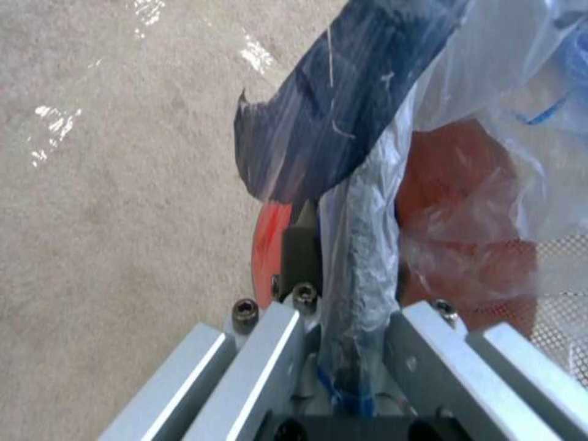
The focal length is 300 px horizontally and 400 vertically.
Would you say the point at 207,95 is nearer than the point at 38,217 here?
No

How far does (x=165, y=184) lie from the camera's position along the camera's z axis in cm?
42.1

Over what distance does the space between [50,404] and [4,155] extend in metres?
0.226

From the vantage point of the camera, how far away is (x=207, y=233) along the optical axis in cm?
43.0

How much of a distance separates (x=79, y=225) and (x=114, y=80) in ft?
0.542

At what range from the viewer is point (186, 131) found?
45.0 cm

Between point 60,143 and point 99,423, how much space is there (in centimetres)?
26.4

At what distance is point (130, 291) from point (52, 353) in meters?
0.090

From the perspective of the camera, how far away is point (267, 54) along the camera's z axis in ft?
1.779

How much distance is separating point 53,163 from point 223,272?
0.779ft

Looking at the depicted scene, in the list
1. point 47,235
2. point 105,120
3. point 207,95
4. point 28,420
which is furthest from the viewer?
point 207,95

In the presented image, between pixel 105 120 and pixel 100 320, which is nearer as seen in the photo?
pixel 100 320

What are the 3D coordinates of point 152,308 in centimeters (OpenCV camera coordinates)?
(-18.1, 8.5, 38.1)

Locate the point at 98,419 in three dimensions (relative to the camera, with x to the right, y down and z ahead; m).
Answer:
(-0.220, 0.169, 0.333)

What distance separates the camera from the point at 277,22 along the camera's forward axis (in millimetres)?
569

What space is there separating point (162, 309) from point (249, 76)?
1.037 ft

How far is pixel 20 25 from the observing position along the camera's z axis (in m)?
0.393

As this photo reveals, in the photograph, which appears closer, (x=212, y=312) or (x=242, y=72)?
(x=212, y=312)

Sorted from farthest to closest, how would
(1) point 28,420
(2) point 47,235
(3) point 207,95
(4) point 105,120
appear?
(3) point 207,95, (4) point 105,120, (2) point 47,235, (1) point 28,420

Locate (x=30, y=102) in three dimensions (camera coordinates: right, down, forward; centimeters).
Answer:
(-33.6, -11.2, 37.8)

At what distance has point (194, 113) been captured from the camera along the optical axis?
1.517ft

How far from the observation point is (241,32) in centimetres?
53.1

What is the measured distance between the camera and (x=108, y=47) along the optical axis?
433 mm
